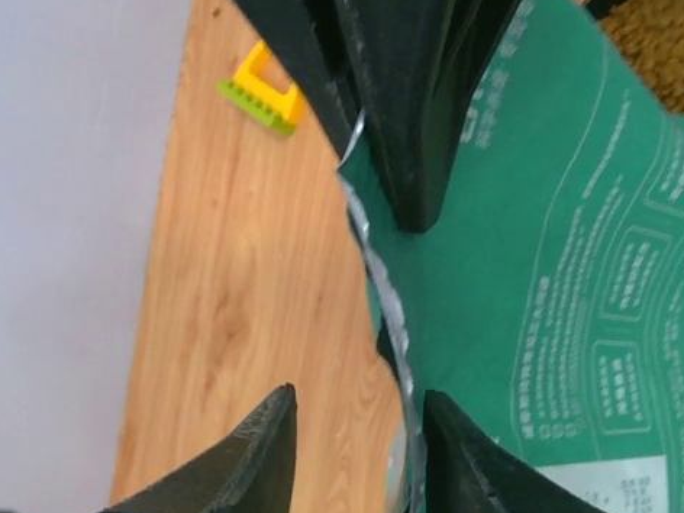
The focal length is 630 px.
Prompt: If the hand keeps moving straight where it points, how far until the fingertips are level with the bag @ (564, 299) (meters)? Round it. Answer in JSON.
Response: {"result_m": 0.04}

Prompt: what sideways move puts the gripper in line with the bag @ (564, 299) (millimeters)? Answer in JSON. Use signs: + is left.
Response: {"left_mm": -59}

